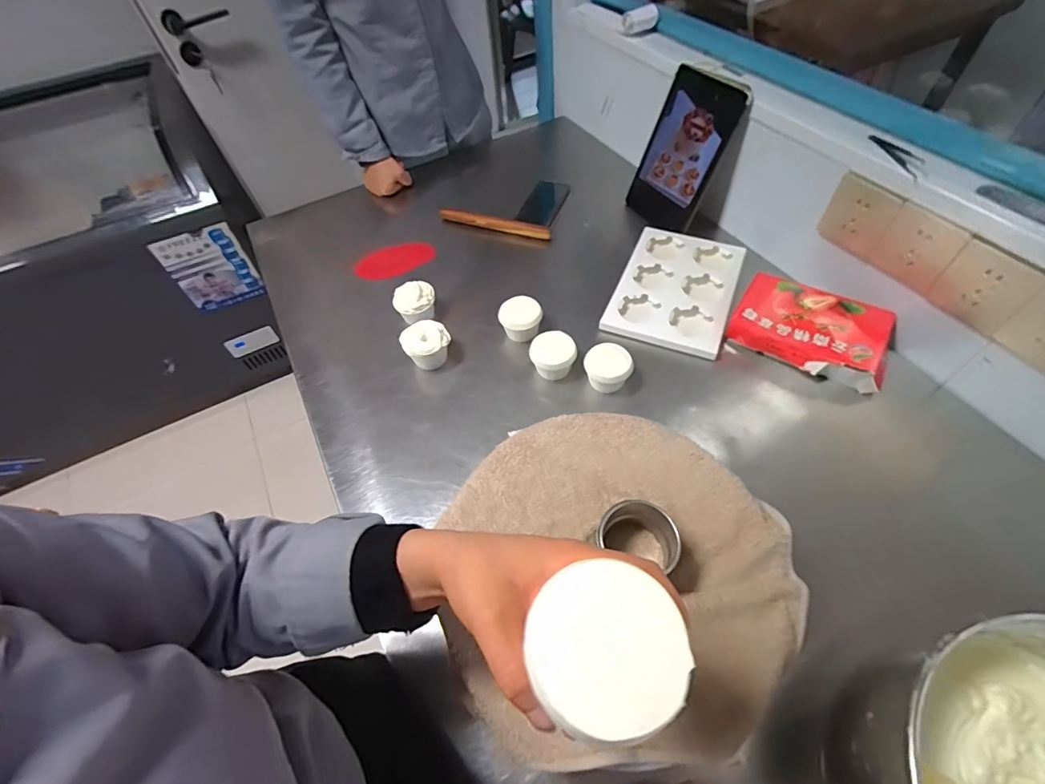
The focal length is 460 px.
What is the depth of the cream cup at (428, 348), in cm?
71.2
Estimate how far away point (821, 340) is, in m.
0.657
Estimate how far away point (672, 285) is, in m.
0.761
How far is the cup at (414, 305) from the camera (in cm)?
77.1
